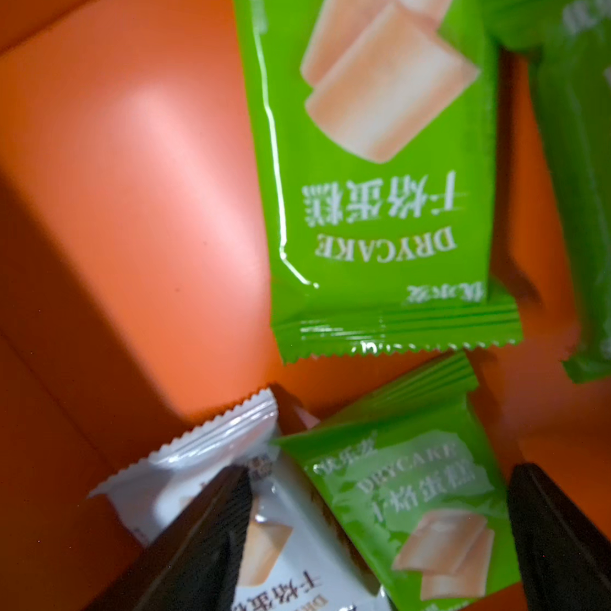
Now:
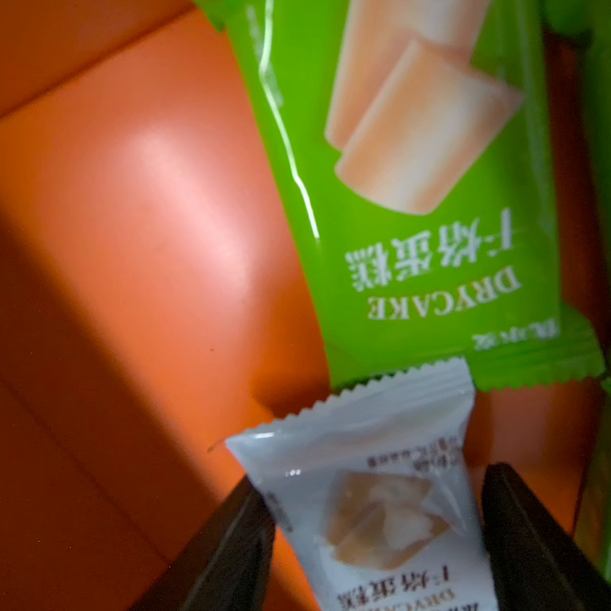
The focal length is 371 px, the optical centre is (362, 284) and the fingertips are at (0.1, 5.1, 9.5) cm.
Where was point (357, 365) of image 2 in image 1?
[299, 300]
